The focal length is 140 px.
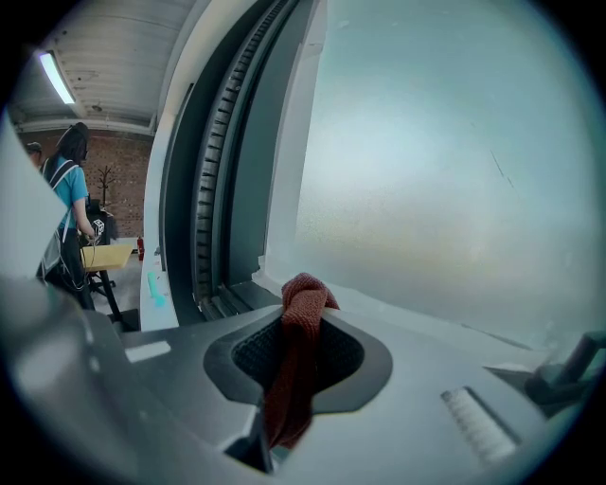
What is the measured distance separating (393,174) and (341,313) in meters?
0.110

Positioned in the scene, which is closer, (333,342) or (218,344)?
(218,344)

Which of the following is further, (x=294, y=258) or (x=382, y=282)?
(x=294, y=258)

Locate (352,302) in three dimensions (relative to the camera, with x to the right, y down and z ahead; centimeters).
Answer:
(4.6, 6.0, 12.0)

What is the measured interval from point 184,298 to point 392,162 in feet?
0.914

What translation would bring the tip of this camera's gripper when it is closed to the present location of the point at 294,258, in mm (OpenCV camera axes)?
(-3, -29, 54)

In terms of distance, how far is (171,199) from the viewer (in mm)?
124

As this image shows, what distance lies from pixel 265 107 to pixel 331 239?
0.175 meters

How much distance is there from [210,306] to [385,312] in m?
0.174

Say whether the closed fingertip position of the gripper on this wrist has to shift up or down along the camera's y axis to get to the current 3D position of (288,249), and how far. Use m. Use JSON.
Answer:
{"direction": "up", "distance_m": 0.039}

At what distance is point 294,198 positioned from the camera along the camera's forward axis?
0.157 m

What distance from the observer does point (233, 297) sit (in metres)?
0.143

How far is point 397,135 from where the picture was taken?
0.090 meters

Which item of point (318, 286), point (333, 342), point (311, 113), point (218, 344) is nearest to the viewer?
point (218, 344)

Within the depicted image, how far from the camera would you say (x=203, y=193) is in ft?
0.409

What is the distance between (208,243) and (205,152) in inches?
3.75

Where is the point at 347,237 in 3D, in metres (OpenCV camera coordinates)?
(0.039, 0.000, 0.123)

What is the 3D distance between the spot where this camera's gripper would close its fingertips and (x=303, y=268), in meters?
0.051

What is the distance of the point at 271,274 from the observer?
184 millimetres

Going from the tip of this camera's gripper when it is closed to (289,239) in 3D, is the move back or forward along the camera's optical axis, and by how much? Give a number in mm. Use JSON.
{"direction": "forward", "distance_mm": 57}

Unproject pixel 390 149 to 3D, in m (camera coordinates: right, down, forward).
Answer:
(0.071, -0.072, 0.095)

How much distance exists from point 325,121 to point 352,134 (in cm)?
3.9

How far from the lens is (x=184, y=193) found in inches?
5.17

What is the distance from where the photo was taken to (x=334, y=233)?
130mm

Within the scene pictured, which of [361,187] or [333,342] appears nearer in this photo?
[333,342]

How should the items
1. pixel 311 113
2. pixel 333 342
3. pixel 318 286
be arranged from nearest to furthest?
pixel 333 342 → pixel 318 286 → pixel 311 113

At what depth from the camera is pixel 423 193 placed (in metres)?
0.084
